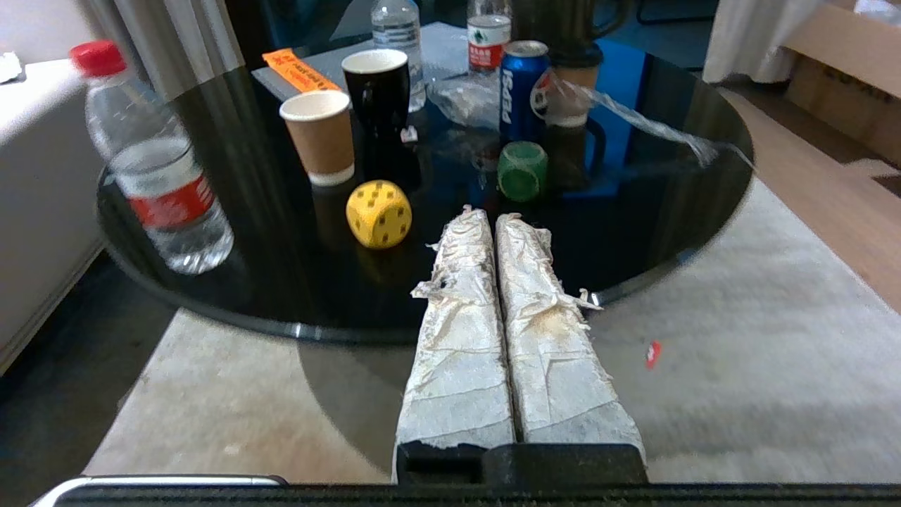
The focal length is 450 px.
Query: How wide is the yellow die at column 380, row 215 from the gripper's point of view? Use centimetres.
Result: About 6.4 cm.
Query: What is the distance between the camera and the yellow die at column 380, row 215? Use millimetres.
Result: About 439 mm.
